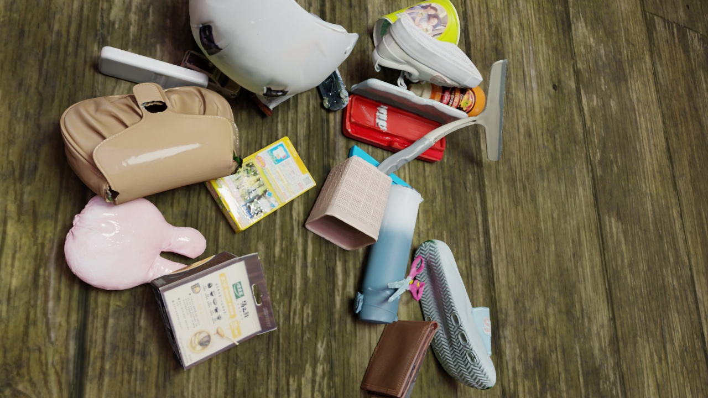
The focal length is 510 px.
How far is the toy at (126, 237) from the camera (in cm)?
62.8
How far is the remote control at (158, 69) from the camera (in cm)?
68.1
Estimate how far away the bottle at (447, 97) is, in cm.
93.4
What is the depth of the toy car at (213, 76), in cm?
73.3
